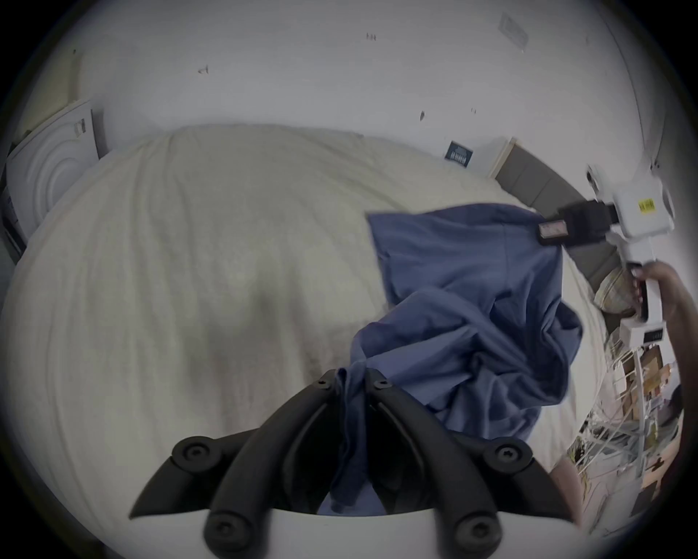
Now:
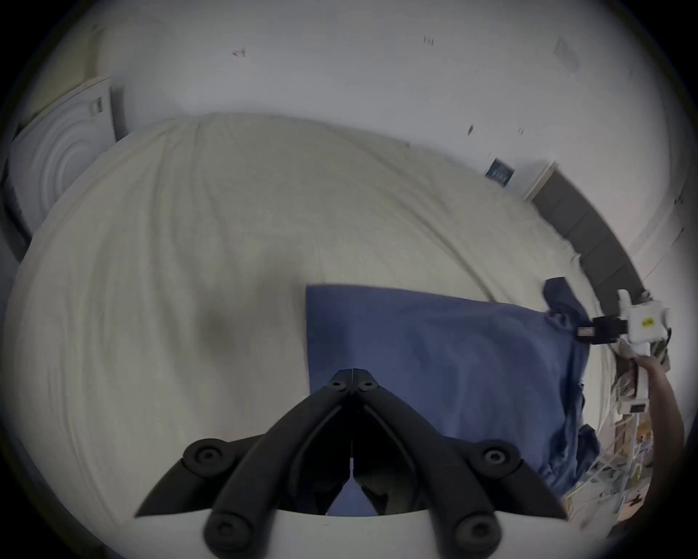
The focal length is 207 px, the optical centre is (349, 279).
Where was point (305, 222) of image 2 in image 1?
[248, 191]
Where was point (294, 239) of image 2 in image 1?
[238, 202]
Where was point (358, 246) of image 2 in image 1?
[289, 202]
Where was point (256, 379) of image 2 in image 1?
[193, 290]
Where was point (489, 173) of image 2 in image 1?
[448, 155]
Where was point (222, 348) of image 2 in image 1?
[173, 271]
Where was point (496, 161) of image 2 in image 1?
[453, 143]
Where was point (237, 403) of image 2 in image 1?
[176, 309]
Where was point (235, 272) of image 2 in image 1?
[191, 225]
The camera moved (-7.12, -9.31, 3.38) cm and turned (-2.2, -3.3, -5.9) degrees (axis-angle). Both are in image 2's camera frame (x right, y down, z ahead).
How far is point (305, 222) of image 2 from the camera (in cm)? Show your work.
In image 1: (248, 191)
Lens distortion: too large to triangulate
Depth ~ 25.3 cm
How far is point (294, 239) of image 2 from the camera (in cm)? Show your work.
In image 1: (238, 202)
Lens distortion: too large to triangulate
Depth ~ 23.4 cm
